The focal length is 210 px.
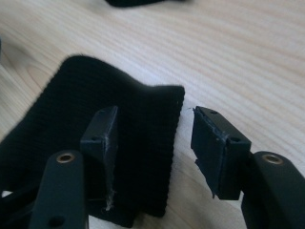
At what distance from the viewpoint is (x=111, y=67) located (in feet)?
0.415

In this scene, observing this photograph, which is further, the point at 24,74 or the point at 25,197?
the point at 24,74

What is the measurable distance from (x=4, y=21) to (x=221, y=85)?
0.680ft

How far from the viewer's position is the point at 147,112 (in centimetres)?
11.4

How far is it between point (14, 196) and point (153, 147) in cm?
6.2

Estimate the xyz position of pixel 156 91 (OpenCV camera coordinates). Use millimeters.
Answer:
(2, -13, 122)

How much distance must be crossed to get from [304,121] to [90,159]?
0.130 m

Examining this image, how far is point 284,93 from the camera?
14.2 centimetres

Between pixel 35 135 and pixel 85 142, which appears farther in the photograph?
pixel 35 135

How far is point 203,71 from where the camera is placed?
0.499 ft

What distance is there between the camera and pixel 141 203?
0.108 m

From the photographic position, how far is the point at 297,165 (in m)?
0.121

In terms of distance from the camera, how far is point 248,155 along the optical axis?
7.4 cm

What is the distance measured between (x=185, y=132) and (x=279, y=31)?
11.9 centimetres

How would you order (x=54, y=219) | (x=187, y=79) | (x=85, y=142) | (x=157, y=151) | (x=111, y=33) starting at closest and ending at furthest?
1. (x=54, y=219)
2. (x=85, y=142)
3. (x=157, y=151)
4. (x=187, y=79)
5. (x=111, y=33)

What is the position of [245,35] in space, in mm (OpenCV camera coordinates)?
(72, -61, 166)

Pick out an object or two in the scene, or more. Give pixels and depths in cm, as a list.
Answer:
- cloth [76, 109]: 11.4 cm

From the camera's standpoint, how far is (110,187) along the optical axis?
0.255 ft
